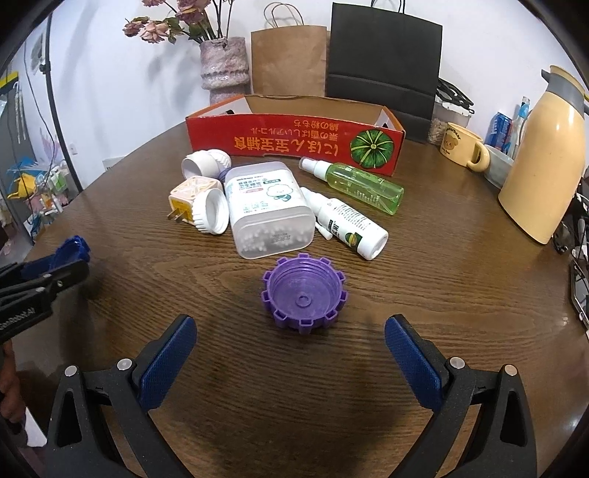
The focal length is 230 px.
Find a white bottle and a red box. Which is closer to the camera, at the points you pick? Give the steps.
White bottle: pixel (350, 224), depth ≈ 17.5 cm
Red box: pixel (295, 142), depth ≈ 28.8 cm
Comparison: 17.5 < 28.8
Closer to the camera: white bottle
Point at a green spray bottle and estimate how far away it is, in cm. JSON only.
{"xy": [357, 186], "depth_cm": 22.6}
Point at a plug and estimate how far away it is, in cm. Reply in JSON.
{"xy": [188, 202], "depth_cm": 18.8}
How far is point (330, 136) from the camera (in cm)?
26.9
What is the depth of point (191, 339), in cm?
9.7
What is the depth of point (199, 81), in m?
0.536
